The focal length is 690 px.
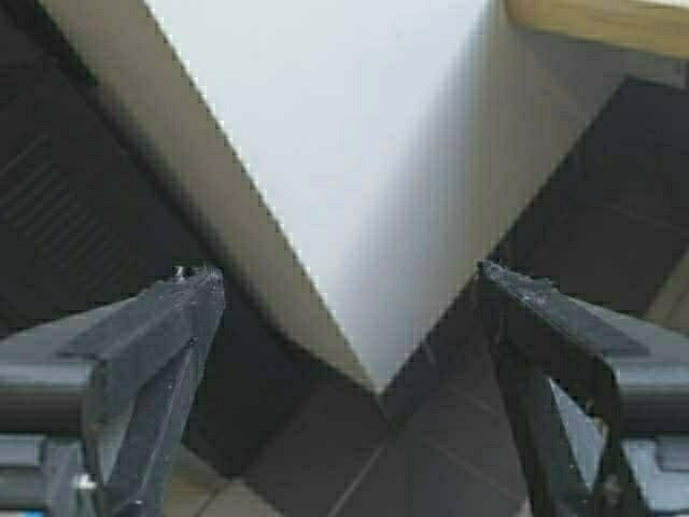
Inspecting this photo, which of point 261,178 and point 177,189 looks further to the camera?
point 177,189

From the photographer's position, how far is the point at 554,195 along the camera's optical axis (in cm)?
143.5

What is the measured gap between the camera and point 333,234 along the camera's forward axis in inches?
36.39

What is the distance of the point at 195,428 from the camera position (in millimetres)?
1220

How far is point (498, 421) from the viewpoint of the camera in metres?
1.315

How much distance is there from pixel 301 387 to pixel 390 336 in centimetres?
33.3

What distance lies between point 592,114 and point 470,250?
41.2cm

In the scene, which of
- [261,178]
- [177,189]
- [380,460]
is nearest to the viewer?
[261,178]

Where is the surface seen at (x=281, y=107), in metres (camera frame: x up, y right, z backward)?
(0.146, -0.103, -0.756)

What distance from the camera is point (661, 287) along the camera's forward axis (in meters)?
1.391

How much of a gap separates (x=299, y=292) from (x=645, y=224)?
83.2 cm

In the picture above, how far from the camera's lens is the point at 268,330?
4.266ft

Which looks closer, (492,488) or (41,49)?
(41,49)

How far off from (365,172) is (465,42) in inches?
9.31

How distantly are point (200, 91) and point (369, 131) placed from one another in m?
0.272

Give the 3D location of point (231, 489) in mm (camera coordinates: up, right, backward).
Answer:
(-491, -284, -1368)

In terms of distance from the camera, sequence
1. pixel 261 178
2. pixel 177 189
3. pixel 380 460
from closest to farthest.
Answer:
pixel 261 178 < pixel 177 189 < pixel 380 460

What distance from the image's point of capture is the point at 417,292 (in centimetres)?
117.1

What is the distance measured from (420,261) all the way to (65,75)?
0.584 metres

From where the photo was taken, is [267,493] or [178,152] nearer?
[178,152]

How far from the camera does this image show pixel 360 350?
1112 mm

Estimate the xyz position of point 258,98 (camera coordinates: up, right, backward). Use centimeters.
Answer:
(15.0, -12.3, -72.8)

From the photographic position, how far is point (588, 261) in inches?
57.55
